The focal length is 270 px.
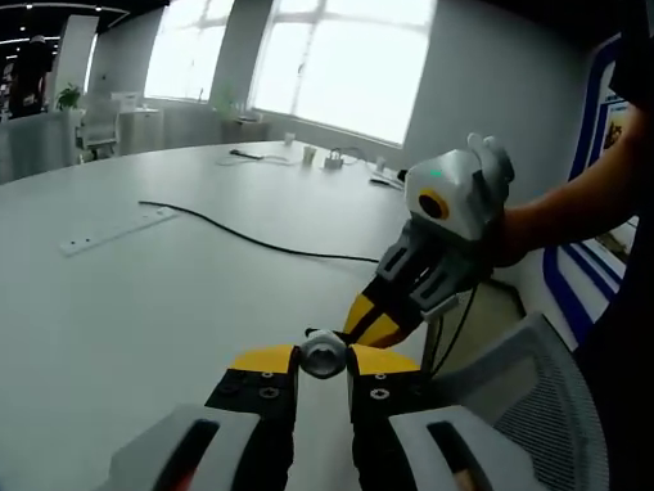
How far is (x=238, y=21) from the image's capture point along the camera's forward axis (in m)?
2.448

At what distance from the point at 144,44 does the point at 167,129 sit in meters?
3.890

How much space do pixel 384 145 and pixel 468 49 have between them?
4.082 feet

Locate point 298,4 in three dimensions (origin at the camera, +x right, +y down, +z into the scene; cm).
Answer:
(-30.8, -270.0, 215.9)

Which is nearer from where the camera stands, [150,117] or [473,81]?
[473,81]

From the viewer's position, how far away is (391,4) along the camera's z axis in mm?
1807

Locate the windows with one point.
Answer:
(329, 54)

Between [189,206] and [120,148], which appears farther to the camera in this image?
[120,148]

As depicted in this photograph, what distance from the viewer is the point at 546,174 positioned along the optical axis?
173.5cm

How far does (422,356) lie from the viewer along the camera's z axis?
37.3cm

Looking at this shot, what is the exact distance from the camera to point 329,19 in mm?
2112

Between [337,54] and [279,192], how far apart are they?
2211mm

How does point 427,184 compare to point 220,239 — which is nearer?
point 427,184

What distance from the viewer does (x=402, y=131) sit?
2280 mm

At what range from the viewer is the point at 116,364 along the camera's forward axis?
22.2 cm

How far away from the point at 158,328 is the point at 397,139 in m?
2.469

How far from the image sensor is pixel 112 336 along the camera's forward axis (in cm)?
25.0

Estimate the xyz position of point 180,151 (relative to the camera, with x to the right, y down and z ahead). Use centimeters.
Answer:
(-69.2, -43.5, 109.3)
